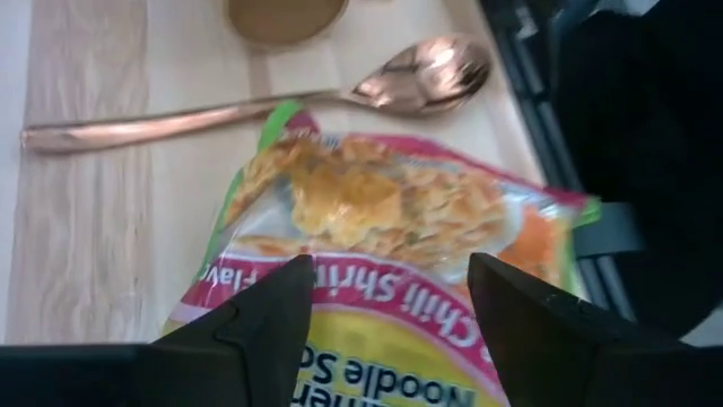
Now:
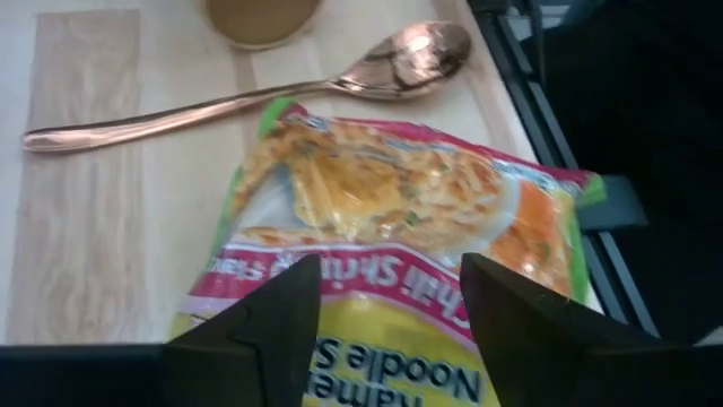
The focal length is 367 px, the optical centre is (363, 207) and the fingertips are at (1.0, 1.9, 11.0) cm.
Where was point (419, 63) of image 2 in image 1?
[440, 80]
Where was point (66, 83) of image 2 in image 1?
[66, 75]
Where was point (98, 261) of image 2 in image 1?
[105, 269]
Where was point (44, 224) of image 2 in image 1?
[46, 228]
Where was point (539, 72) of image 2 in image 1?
[552, 95]
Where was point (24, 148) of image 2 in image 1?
[22, 145]
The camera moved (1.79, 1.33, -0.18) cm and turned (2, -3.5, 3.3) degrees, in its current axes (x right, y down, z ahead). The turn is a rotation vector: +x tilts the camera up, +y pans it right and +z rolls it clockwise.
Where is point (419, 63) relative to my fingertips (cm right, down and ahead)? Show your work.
Match in image 1: (440, 80)
Lens distortion: small
Without the rotation = (440, 80) rotated by (-2, 3.5, -3.3) degrees = (456, 88)
Parallax in x = 456 - 419 = 37 px
Pixels from centre = 456 - 363 = 93 px
Depth = (focal length * move right - pixels from centre * move ahead) / parallax = (367 * 1.79 - 93 * (-0.18)) / 37 = (656.93 - (-16.74)) / 37 = 673.67 / 37 = 18.2 cm
Right of the camera = (x - centre x) * depth / focal length = (419 - 363) * 18.2 / 367 = 2.8 cm
Down from the camera = (y - centre y) * depth / focal length = (63 - 207) * 18.2 / 367 = -7.1 cm
From the fingertips = (right, down, depth) - fingertips = (2.8, -7.1, 18.2) - (1.0, 1.9, 11.0) = (1.8, -9.0, 7.2) cm
Would the fingertips close on that exact spot? no
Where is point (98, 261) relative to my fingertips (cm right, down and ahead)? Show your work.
Match in image 1: (105, 269)
Lens distortion: small
Without the rotation = (105, 269) rotated by (-2, 3.5, -3.3) degrees = (140, 293)
Parallax in x = 140 - 98 = 42 px
Pixels from centre = 140 - 363 = -223 px
Depth = (focal length * move right - pixels from centre * move ahead) / parallax = (367 * 1.79 - (-223) * (-0.18)) / 42 = (656.93 - 40.14) / 42 = 616.79 / 42 = 14.7 cm
Right of the camera: about -10.8 cm
Down from the camera: about 2.2 cm
From the fingertips = (right, down, depth) - fingertips = (-10.8, 2.2, 14.7) - (1.0, 1.9, 11.0) = (-11.8, 0.3, 3.7) cm
Would the fingertips close on that exact spot? no
